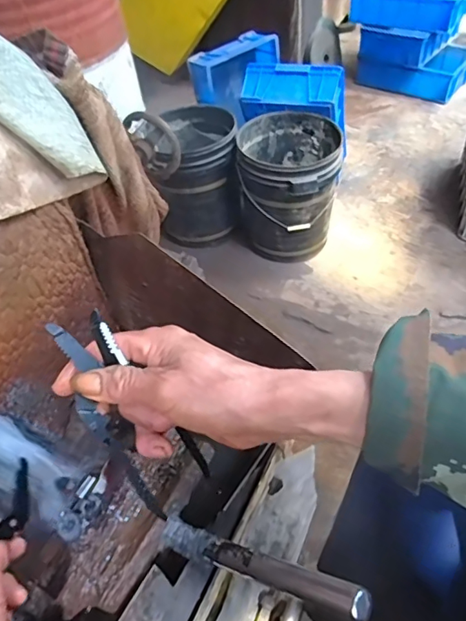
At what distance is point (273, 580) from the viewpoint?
339 mm

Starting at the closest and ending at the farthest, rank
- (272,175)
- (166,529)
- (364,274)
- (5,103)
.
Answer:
(166,529)
(5,103)
(272,175)
(364,274)

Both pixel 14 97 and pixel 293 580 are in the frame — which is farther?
pixel 14 97

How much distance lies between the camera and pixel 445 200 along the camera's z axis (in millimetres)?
2118

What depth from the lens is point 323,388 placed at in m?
0.302

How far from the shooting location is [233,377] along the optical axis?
11.97 inches

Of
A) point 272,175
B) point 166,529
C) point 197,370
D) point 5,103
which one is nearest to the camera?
point 197,370

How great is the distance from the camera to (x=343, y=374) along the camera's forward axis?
1.026 ft

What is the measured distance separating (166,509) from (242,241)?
1.576m

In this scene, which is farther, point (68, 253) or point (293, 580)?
point (68, 253)

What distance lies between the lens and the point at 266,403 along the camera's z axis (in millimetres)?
298

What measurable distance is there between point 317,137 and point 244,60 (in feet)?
1.990

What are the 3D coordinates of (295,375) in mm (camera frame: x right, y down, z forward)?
(39, 41, 311)

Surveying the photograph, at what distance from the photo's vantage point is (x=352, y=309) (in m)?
1.680

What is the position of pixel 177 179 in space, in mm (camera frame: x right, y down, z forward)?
(-197, -469, 1751)

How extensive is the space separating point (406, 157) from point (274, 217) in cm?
96.9

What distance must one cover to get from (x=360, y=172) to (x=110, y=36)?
1.203 m

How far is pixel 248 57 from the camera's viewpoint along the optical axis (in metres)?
2.112

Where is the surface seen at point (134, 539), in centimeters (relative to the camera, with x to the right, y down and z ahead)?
(-8.2, 19.0, 40.6)

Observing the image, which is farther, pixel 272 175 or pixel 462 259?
pixel 462 259

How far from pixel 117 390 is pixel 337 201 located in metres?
1.996

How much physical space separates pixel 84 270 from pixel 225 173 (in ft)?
4.141

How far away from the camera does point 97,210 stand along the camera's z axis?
0.650 metres
